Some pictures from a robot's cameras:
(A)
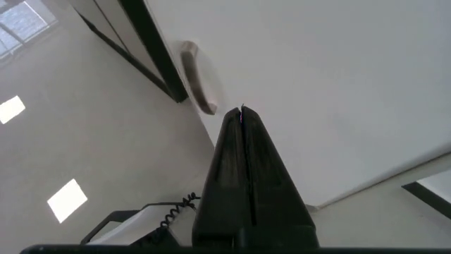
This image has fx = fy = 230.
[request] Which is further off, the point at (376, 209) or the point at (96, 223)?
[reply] the point at (96, 223)
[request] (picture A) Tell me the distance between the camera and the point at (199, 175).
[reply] around 90.3 centimetres
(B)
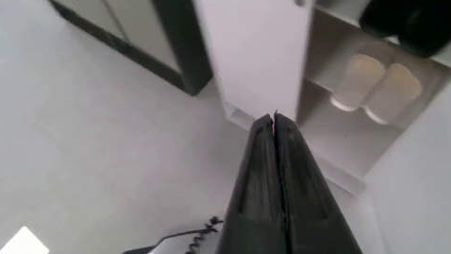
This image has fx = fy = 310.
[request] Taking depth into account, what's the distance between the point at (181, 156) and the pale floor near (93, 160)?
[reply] around 35.0 centimetres
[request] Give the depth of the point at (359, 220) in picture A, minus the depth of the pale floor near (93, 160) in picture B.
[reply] -46.7 centimetres
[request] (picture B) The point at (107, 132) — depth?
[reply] around 124.7 centimetres
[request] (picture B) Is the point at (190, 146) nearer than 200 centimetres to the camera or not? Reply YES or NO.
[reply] YES
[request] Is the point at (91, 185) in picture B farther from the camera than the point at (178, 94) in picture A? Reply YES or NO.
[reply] YES
